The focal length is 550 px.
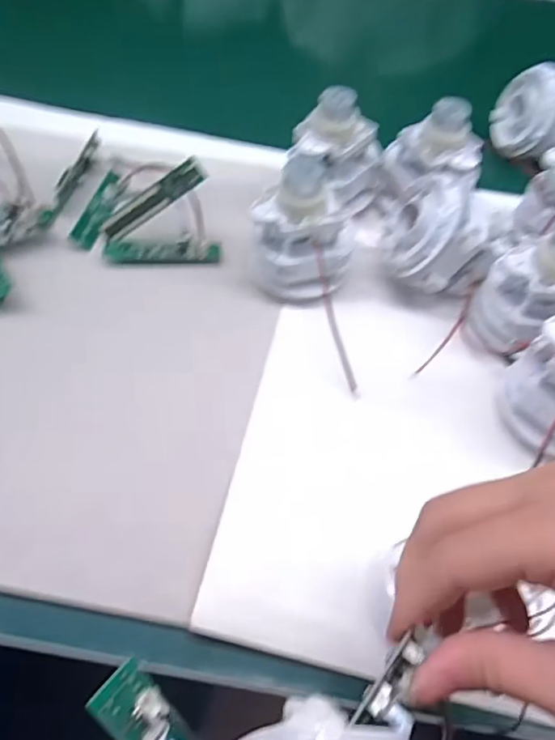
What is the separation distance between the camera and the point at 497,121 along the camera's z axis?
1.637 feet

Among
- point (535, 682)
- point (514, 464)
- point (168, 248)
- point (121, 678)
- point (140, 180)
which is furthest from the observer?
point (140, 180)

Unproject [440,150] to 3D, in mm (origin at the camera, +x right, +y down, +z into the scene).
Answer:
(113, -152, 384)

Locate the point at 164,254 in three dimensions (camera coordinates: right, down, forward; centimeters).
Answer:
(-8.1, -8.2, 39.6)

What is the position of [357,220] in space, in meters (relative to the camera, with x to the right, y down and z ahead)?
(0.063, -0.118, 0.437)

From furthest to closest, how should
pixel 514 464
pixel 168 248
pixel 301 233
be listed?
pixel 168 248
pixel 301 233
pixel 514 464

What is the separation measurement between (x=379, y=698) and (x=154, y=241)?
0.33 m

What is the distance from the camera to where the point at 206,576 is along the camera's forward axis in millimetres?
273

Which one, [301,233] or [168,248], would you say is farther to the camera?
[168,248]

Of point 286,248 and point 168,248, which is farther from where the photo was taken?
point 168,248

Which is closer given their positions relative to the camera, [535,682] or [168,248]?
[535,682]

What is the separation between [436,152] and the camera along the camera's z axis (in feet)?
1.26

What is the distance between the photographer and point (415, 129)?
0.40 metres

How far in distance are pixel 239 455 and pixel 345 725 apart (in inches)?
6.74

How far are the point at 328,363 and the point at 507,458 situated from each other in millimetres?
118

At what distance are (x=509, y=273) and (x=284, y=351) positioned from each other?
14.5 cm

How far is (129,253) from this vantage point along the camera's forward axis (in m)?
0.40

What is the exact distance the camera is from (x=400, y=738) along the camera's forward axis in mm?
156

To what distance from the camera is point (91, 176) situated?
0.45 meters

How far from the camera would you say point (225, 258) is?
1.325 ft

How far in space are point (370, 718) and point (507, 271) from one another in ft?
0.87

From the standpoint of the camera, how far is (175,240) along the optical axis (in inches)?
16.05

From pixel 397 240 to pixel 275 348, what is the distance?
0.376 ft
